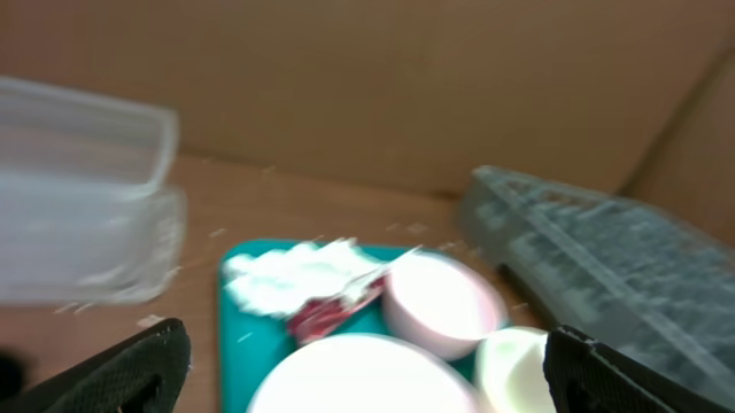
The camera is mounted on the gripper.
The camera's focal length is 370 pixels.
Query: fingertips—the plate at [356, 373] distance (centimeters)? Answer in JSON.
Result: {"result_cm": 22.5}
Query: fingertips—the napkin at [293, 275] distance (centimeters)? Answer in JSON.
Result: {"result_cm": 26.2}
